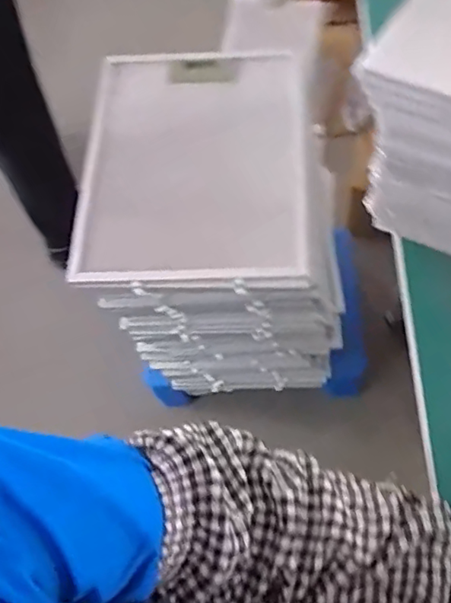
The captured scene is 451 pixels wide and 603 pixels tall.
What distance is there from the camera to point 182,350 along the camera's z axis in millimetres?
887

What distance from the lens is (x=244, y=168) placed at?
675 mm

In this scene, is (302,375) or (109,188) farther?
(302,375)

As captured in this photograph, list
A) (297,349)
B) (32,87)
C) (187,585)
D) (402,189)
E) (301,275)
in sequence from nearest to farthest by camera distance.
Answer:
(187,585), (402,189), (301,275), (297,349), (32,87)

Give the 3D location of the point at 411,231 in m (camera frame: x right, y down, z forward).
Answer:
(0.184, -0.069, 0.540)

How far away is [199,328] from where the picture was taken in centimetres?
78.4

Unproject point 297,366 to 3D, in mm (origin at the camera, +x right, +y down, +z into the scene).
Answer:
(124, 107, 934)

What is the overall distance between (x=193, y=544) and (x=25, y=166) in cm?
170.7

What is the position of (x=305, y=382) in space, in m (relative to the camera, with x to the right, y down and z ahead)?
(0.145, 0.141, 0.988)

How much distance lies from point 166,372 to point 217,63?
49.1 cm

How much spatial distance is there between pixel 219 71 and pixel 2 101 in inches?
36.24

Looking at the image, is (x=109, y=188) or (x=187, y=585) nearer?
(x=187, y=585)

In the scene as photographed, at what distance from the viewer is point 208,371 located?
3.136 feet

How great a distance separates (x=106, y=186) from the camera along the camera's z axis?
0.671 metres

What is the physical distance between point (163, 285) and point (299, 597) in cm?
36.9

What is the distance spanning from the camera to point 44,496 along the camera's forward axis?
26.6 centimetres

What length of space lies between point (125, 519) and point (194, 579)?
0.238 ft

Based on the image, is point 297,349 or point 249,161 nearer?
point 249,161

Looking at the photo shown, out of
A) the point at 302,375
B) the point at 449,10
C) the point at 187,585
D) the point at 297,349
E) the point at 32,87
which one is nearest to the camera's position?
the point at 187,585

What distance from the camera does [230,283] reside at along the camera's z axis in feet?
2.047

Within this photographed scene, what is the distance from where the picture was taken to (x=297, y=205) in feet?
2.189

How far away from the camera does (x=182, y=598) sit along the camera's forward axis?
13.69 inches

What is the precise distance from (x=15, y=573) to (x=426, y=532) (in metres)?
0.261
